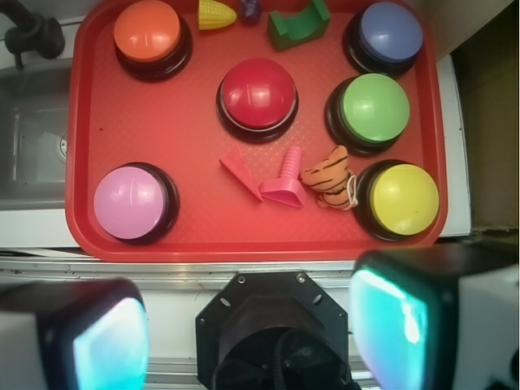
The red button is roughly 76 millimeters across.
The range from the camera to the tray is 283 millimeters.
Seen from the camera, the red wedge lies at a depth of 259 millimeters.
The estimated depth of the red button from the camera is 256 millimeters.
